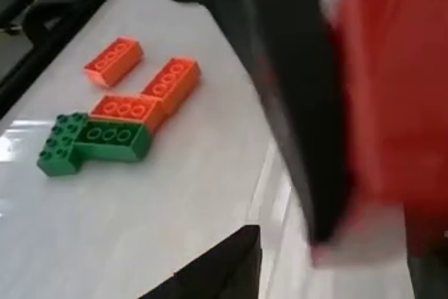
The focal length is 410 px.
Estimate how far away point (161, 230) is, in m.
0.334
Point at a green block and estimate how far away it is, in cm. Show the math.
Location: (115, 141)
Edges: (77, 138), (150, 144)
Apparent size = √((150 - 77)² + (144 - 138)²) = 73 px
Actual size ≈ 7.2 cm
Distance from the camera = focal length × actual size / apparent size = 410 × 7.2 / 73 = 40.4 cm
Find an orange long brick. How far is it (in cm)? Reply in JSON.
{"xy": [141, 109], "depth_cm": 40.2}
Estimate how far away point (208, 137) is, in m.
0.393
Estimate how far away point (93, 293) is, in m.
0.308
